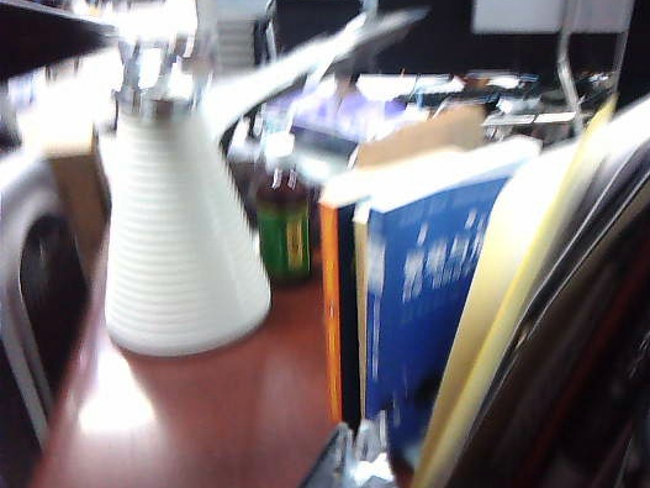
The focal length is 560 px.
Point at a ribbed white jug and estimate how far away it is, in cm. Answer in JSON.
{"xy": [188, 283], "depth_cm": 54.1}
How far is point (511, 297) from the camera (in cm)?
26.5
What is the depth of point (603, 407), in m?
0.334
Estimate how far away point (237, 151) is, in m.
0.851
